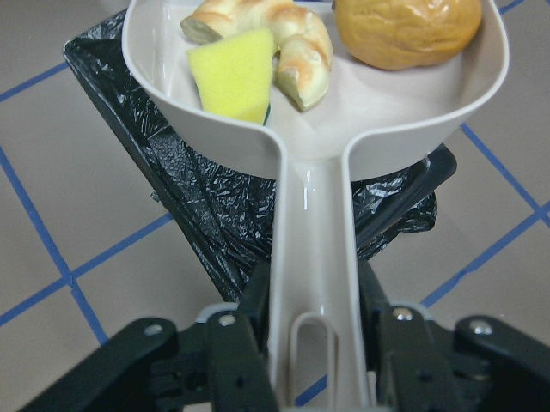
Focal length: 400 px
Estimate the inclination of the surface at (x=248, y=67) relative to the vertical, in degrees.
About 67°.
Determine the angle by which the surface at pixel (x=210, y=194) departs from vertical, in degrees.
About 79°.
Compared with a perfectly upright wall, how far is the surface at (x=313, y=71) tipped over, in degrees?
About 57°.
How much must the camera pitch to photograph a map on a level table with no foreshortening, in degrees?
About 24°.
